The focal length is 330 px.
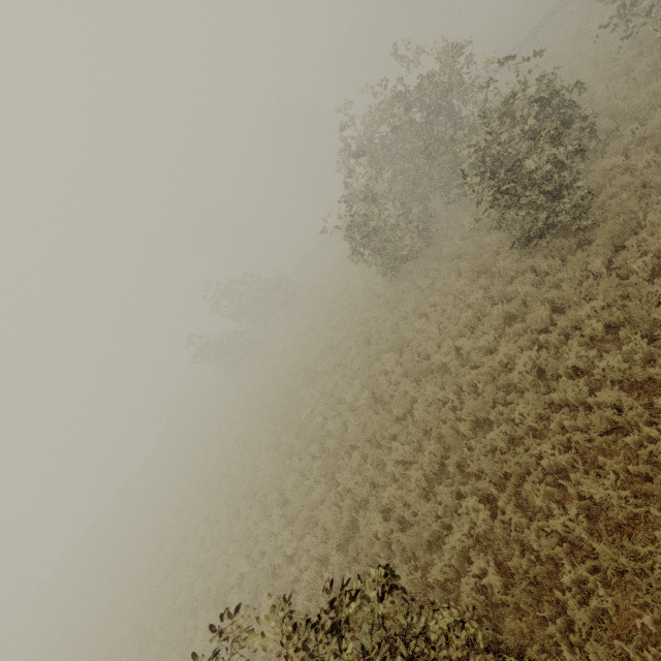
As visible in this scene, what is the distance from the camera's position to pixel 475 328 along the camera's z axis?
11.0 metres

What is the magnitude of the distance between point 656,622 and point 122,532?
33.7m

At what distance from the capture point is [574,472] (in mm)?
6367

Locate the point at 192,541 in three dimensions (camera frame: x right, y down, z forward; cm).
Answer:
(-659, 1010, 1580)

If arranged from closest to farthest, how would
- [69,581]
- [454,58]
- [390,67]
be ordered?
[454,58]
[69,581]
[390,67]

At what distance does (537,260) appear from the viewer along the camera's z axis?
10117 millimetres

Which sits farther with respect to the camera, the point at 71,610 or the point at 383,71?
the point at 383,71

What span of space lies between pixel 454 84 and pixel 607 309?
10.0 m

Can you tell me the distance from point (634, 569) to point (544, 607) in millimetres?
1440

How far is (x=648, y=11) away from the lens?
1171cm

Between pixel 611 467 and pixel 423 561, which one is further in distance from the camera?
pixel 423 561

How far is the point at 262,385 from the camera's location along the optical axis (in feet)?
76.0

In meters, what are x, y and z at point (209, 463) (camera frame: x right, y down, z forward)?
(-7.82, 8.55, 21.30)

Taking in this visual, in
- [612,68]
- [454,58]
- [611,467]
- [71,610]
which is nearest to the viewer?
[611,467]

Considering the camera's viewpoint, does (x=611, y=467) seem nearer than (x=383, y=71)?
Yes

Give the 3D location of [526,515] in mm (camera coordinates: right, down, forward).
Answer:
(3863, 3659, 6523)

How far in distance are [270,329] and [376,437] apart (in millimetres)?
22685

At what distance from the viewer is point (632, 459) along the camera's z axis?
5844mm
